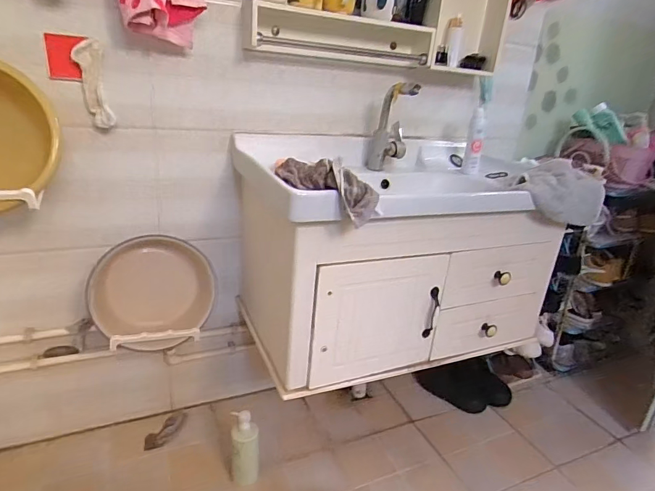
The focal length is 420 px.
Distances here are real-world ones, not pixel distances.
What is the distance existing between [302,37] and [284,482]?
1.190 metres

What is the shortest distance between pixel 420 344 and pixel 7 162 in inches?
40.60

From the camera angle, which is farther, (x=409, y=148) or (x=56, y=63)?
(x=409, y=148)

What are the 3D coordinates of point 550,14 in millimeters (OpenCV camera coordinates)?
(687, -713, 1305)

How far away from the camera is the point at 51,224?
1016 mm

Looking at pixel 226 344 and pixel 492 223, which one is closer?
pixel 492 223

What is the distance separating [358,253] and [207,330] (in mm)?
625

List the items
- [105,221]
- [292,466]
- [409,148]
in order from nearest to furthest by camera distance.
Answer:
1. [105,221]
2. [292,466]
3. [409,148]

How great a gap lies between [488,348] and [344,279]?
532mm

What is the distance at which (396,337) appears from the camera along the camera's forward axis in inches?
39.43

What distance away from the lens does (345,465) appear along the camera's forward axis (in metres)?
1.231

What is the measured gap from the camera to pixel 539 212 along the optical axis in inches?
40.18

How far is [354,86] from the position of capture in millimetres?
1213

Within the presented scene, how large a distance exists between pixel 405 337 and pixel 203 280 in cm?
53.3

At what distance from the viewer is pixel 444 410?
1.438m

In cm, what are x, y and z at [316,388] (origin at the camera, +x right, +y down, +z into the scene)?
(-2.5, 32.1, 95.2)

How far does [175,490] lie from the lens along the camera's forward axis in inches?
45.36

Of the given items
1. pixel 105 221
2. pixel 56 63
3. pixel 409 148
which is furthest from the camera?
pixel 409 148

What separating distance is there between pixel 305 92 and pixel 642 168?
114.3cm

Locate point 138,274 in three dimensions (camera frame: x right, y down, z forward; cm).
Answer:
(-47.0, 7.2, 105.4)

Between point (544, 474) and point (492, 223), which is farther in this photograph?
point (544, 474)

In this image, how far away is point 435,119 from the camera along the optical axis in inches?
52.62

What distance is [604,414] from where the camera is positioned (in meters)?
1.497
